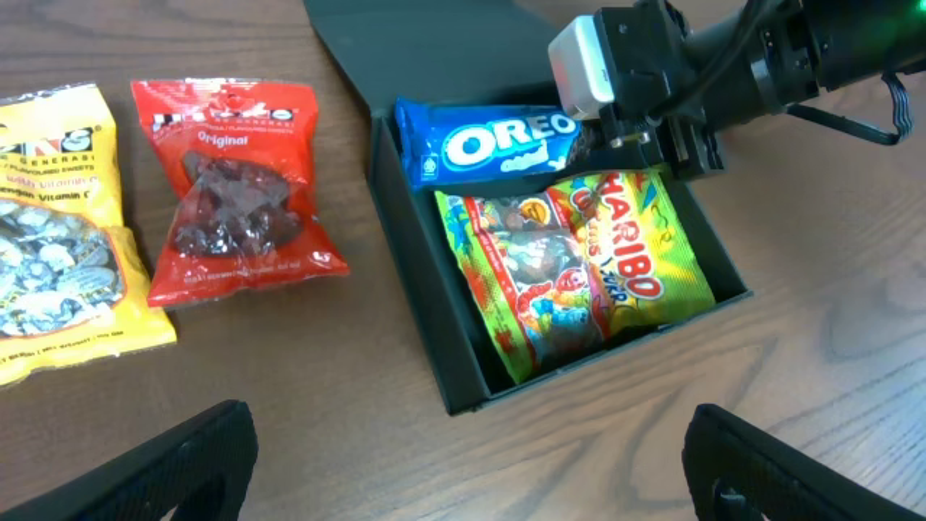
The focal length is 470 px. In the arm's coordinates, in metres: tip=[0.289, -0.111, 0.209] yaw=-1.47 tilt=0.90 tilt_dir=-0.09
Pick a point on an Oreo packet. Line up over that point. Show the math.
Oreo packet: at (494, 142)
Where the gripper would land: (378, 455)
Gap right in the image ~ 0.055 m
Gap up in the image ~ 0.195 m
Image right, in the arm's axes = (cos(yaw), sin(yaw)) = (cos(-1.47), sin(-1.47)) = (0.101, -0.995)
Image up, in the arm's axes = (-sin(yaw), cos(yaw)) = (0.995, 0.101)
Move = gap right * image right + gap up * image up = 0.055 * (0.101, -0.995) + 0.195 * (0.995, 0.101) = (0.200, -0.035) m
New position = tip + move = (0.289, -0.111) + (0.200, -0.035) = (0.489, -0.146) m
Length of the move = sqrt(0.200**2 + (-0.035)**2) = 0.203 m
Lined up already (within 0.02 m)? 0.203 >= 0.02, so no
